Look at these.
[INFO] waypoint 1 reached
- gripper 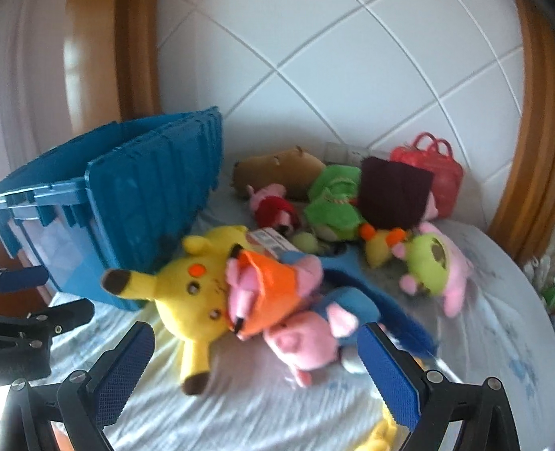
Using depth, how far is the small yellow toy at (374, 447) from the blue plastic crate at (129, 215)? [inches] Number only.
18.2
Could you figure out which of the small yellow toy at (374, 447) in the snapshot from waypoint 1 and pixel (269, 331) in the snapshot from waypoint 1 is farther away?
pixel (269, 331) in the snapshot from waypoint 1
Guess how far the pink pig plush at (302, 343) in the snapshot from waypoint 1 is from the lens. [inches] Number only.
12.1
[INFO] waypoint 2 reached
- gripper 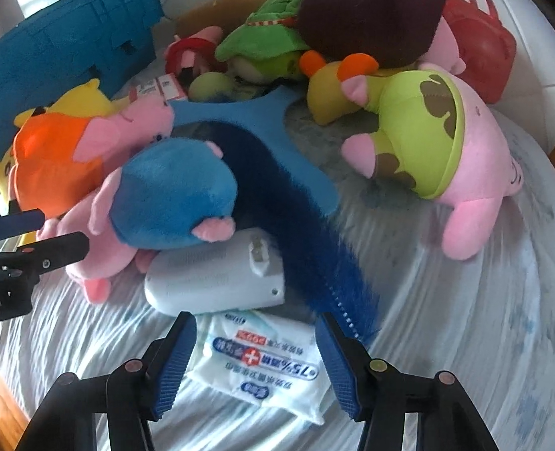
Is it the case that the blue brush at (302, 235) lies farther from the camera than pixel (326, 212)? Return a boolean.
false
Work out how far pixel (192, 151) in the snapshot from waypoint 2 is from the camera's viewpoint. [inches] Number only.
6.9
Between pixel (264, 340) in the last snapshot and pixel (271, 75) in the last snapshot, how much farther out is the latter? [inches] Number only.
5.6
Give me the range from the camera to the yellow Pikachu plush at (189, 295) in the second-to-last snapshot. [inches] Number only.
12.6
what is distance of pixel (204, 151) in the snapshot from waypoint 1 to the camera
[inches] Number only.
22.3
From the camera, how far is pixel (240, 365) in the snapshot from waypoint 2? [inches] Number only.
6.2
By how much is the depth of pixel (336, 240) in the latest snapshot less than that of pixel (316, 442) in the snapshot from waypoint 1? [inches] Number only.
2.0
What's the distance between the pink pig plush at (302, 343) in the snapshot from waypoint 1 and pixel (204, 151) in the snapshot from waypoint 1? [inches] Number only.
18.8
